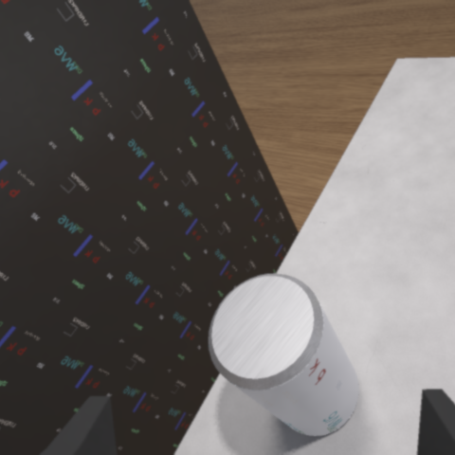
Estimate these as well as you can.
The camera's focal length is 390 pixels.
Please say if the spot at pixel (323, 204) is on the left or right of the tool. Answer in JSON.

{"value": "right"}

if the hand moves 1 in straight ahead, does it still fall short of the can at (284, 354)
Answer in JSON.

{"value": true}

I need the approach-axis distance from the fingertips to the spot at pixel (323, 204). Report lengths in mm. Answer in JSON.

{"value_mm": 301}

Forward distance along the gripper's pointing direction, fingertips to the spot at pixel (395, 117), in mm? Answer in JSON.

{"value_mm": 365}

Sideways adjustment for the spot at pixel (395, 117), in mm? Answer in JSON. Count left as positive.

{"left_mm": -153}

